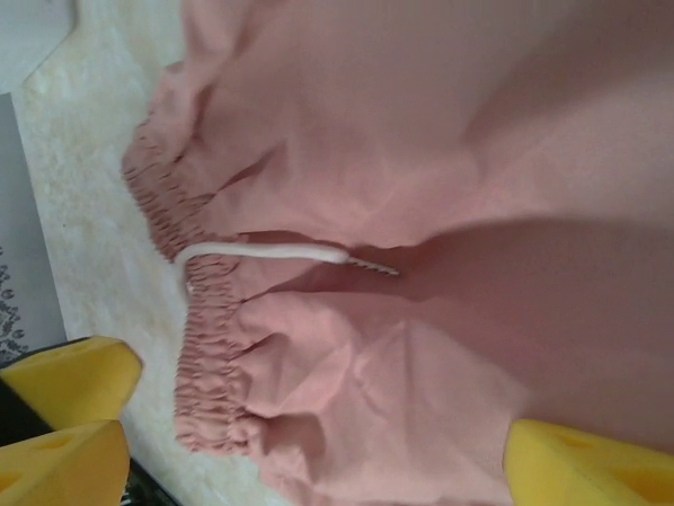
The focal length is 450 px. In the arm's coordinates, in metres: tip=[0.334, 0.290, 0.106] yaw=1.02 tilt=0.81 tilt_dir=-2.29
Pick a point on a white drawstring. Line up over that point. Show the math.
White drawstring: pixel (327, 254)
Where the gripper would land: (435, 363)
Gap right in the picture: about -0.051 m
Gap up in the picture: about 0.019 m
Picture right, in the arm's axes = (cos(yaw), sin(yaw)) = (cos(1.02), sin(1.02)) = (0.523, 0.852)
Picture up, in the arm's axes = (-sin(yaw), cos(yaw)) = (-0.852, 0.523)
Move = gap right * picture right + gap up * picture up = -0.051 * (0.523, 0.852) + 0.019 * (-0.852, 0.523) = (-0.043, -0.034) m
Goal = tip + move = (0.334, 0.290) + (-0.043, -0.034) = (0.291, 0.256) m
Length of the move = sqrt((-0.043)^2 + (-0.034)^2) = 0.055 m
Already lined up (within 0.02 m)? 0.055 >= 0.02, so no
